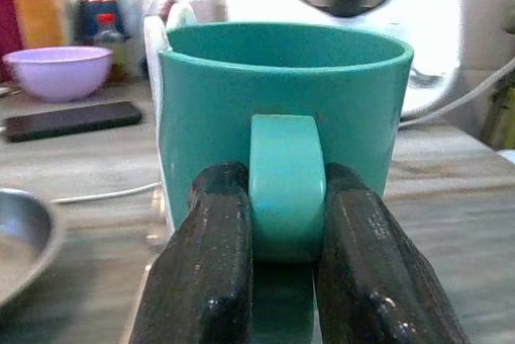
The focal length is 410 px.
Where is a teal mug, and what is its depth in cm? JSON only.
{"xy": [287, 100], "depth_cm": 9.2}
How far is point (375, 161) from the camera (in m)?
0.120
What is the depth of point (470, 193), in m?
0.338
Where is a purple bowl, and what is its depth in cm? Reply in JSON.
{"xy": [65, 73], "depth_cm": 55.8}
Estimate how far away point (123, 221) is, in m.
0.294
